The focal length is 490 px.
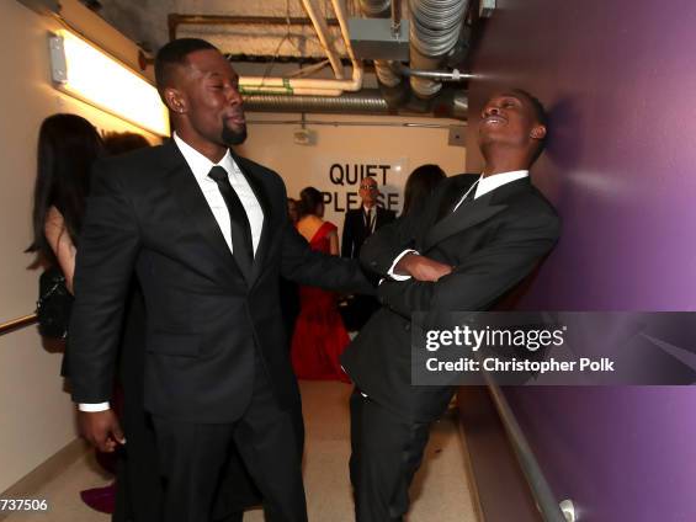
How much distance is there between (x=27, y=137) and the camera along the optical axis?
9.16ft

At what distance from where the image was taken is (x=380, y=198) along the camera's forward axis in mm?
6328

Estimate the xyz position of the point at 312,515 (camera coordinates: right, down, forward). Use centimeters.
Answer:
(-19, 135, 259)

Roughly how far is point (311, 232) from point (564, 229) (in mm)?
3581

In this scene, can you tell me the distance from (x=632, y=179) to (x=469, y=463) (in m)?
2.50

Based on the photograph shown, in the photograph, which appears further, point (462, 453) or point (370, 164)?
point (370, 164)

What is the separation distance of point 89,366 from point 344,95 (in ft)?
16.1

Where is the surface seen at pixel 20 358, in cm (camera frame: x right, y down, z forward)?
(-181, 54, 268)

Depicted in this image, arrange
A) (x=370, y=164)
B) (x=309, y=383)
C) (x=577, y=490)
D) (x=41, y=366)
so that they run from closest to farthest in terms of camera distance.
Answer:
(x=577, y=490)
(x=41, y=366)
(x=309, y=383)
(x=370, y=164)

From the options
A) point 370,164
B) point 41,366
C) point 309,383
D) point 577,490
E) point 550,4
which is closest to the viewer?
point 577,490

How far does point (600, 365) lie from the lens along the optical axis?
1085mm

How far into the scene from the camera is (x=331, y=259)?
2.00 metres

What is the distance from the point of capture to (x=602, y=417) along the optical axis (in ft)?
3.51

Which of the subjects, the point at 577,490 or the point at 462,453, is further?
the point at 462,453

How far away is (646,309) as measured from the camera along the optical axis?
0.87m

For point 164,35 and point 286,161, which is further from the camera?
point 286,161

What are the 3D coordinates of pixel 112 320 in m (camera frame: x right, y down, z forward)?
(-0.71, 0.18, 1.46)

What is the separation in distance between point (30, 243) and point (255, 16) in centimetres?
309

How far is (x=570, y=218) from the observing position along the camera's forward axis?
4.43 ft

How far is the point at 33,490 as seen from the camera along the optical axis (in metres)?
2.68

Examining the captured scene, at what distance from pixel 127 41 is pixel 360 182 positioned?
310cm

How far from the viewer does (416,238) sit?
1793 mm

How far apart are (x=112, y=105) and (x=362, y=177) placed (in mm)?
3318
